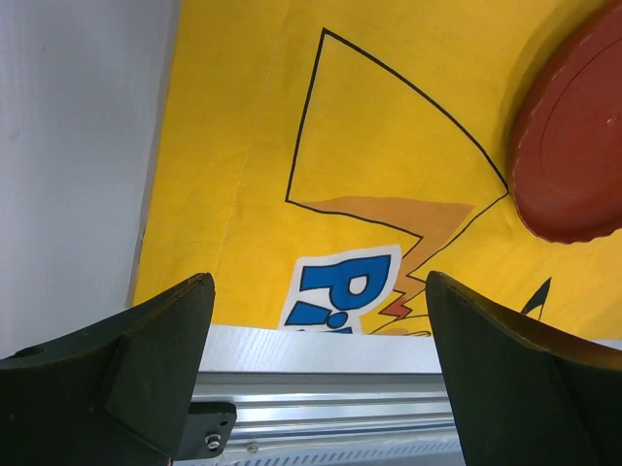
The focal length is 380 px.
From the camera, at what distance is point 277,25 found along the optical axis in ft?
0.544

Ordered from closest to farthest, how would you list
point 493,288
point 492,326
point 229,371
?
1. point 492,326
2. point 229,371
3. point 493,288

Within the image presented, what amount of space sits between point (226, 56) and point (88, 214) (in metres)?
0.107

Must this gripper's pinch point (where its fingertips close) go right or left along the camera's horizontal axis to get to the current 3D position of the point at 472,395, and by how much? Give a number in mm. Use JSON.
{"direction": "right", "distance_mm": 42}

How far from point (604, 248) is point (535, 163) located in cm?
14.8

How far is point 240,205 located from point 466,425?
153mm

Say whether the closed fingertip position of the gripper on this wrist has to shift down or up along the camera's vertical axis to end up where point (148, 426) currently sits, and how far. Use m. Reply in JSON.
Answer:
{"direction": "down", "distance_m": 0.029}

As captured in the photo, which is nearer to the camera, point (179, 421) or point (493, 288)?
point (179, 421)

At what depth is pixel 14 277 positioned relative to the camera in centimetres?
20.4

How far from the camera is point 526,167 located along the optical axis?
242 millimetres

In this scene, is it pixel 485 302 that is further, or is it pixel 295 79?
pixel 295 79

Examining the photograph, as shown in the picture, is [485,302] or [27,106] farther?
[27,106]

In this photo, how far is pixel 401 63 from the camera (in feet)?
0.622

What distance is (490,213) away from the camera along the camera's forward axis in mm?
266

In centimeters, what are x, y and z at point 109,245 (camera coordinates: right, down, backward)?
(-11.4, 0.6, -20.7)

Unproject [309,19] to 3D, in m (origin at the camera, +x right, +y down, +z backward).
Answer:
(-0.003, -0.095, -0.168)

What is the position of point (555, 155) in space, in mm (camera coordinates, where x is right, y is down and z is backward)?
(159, -52, -250)

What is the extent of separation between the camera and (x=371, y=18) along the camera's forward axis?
17.4cm

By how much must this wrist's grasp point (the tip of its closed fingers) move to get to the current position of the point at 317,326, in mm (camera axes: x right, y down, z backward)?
(0, 52, -140)

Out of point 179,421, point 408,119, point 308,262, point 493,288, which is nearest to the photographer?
point 179,421

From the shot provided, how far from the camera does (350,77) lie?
7.36 inches

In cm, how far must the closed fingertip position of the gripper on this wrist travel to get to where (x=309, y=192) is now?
8.2

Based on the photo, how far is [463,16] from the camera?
18.4 centimetres

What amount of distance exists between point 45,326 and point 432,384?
1.143 ft

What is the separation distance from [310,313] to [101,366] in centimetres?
21.0

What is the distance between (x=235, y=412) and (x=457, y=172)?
0.261 metres

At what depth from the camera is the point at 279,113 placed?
188mm
